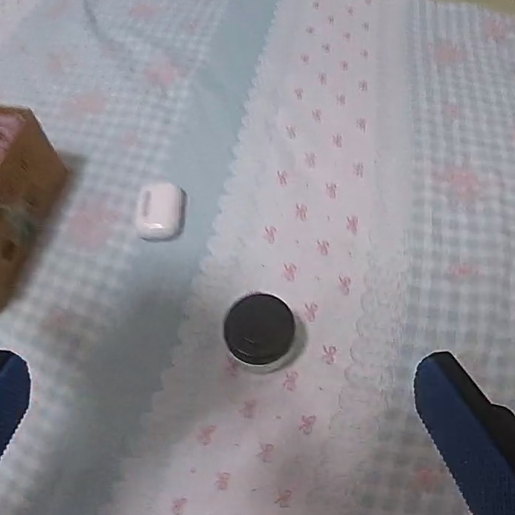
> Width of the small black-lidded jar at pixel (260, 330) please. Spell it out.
Five centimetres
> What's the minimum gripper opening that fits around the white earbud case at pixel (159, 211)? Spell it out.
Four centimetres
